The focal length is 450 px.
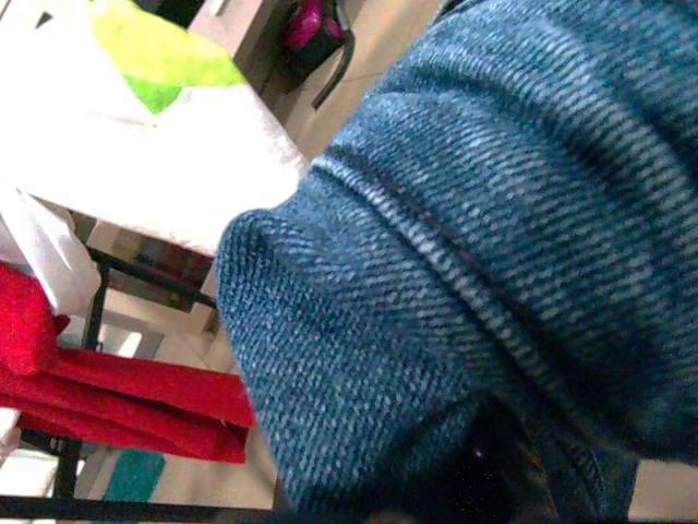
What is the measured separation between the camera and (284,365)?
0.191 feet

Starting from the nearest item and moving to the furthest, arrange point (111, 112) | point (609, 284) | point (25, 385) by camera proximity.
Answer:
1. point (609, 284)
2. point (111, 112)
3. point (25, 385)

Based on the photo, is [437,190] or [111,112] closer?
[437,190]

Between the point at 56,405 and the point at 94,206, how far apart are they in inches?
8.47

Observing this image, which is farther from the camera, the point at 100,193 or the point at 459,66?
the point at 100,193

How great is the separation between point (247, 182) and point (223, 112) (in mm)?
46

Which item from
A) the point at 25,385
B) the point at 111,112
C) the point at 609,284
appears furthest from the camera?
the point at 25,385

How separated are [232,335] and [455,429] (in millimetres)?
33

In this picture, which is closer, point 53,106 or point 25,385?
point 53,106

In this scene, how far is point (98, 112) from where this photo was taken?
26.2 cm

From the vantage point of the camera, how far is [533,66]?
56 mm

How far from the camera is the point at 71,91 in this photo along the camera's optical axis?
26.1cm

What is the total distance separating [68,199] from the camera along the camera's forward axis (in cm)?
28.5

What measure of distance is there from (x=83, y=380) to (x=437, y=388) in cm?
38.7

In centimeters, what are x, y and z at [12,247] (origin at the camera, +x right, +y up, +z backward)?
(-23.2, 1.0, -29.8)

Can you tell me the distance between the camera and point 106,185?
0.28 metres

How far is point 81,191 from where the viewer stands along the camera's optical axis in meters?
0.28

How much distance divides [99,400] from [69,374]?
6.4 centimetres

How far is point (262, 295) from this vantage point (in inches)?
2.41

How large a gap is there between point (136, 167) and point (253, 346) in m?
0.26

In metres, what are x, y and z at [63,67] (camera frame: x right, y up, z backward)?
(-0.173, 0.117, -0.262)

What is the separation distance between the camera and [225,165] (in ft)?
0.94

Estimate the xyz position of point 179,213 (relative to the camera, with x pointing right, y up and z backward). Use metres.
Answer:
(-0.114, 0.032, -0.290)
